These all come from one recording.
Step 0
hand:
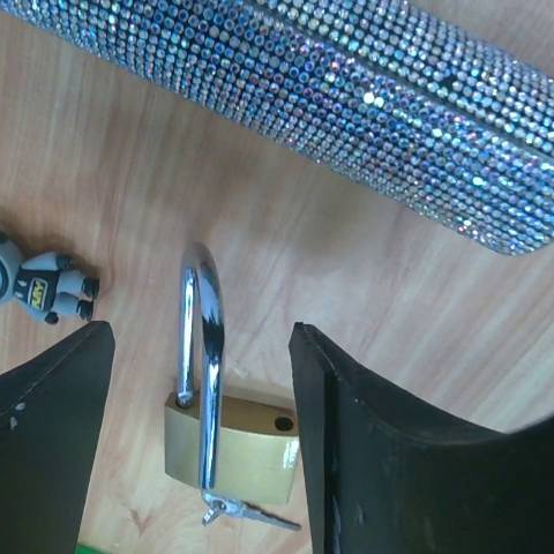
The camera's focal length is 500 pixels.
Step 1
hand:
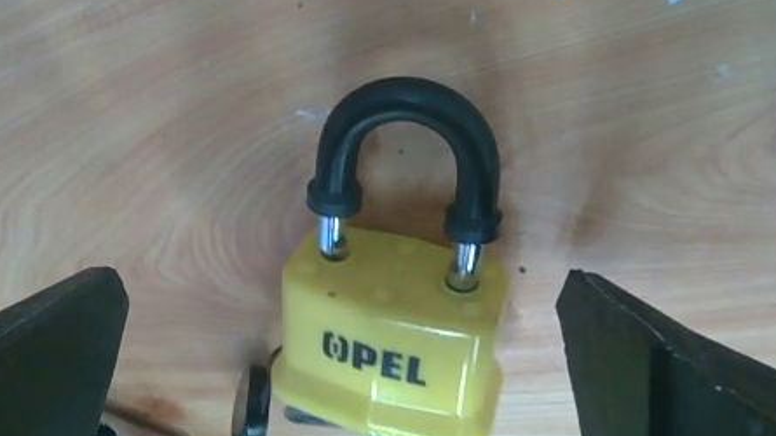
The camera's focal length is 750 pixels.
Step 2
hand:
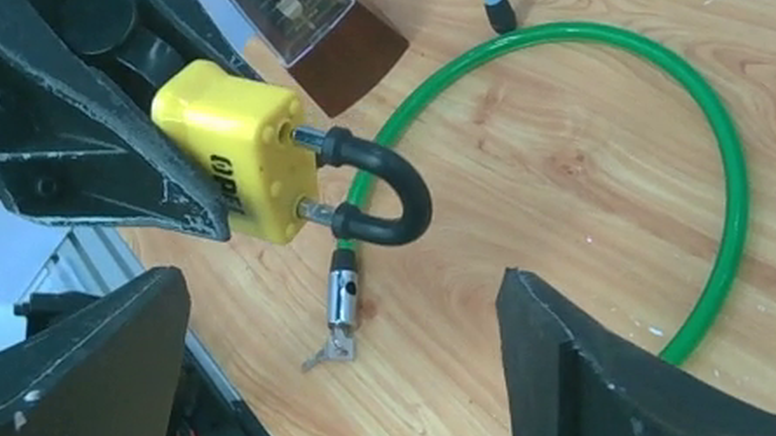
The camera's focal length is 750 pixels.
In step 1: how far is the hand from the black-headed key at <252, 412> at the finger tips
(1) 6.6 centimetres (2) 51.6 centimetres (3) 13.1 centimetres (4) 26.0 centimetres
(1)
